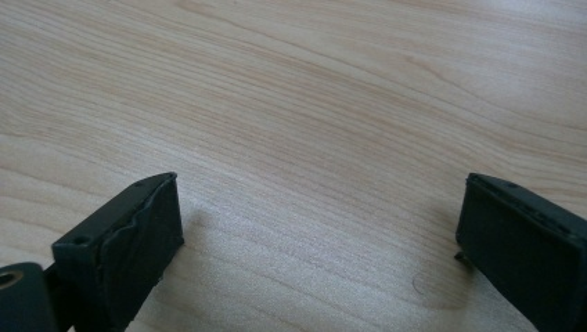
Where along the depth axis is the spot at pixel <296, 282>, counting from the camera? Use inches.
The depth is 3.6 inches.

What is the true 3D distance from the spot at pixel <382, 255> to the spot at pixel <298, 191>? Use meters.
My estimate is 0.034 meters.

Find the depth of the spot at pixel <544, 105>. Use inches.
I'd say 4.8 inches.

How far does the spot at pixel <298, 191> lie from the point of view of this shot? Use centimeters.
Somewhere near 10.5 centimeters.

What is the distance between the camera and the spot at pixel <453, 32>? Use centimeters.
About 14.2 centimeters from the camera.

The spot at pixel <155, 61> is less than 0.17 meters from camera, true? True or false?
True.

